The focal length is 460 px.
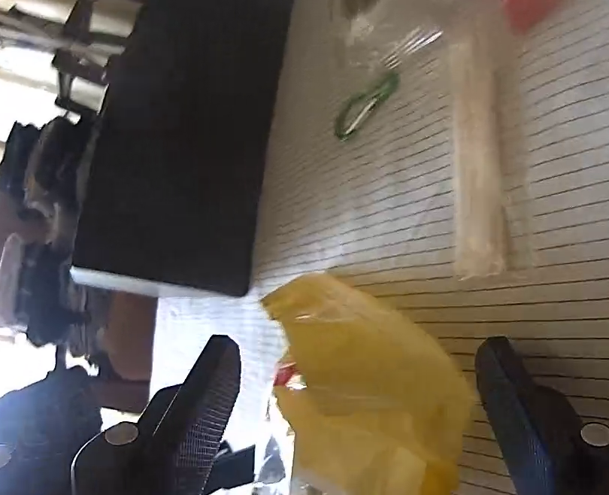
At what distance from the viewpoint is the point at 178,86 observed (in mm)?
299

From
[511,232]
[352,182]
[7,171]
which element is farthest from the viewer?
[7,171]

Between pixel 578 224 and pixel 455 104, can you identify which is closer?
pixel 578 224

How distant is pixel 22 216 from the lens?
1.36 metres

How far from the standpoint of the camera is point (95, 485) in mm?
68

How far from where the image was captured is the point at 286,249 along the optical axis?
0.26 metres

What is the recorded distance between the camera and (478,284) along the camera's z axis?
0.13 metres

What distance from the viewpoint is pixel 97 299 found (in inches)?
41.66

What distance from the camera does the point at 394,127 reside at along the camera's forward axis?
0.18 meters

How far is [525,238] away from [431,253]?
0.127ft

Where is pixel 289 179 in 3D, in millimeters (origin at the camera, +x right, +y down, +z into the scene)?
(-9, -40, 272)

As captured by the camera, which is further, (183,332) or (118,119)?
(183,332)

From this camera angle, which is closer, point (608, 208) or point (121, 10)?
point (608, 208)

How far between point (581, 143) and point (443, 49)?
7.6 centimetres

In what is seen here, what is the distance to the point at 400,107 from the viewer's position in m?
0.18

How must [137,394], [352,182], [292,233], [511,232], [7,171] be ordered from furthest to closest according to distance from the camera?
[7,171], [137,394], [292,233], [352,182], [511,232]

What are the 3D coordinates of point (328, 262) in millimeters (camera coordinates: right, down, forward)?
(11, 7, 210)

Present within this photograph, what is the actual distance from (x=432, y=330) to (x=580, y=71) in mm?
91

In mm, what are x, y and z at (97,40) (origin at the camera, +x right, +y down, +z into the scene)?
(-772, -728, 1438)

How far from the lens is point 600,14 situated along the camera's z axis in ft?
0.32

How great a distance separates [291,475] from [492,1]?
17.7 centimetres

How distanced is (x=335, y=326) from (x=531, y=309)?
0.07m

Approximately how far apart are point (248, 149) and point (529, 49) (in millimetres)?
227
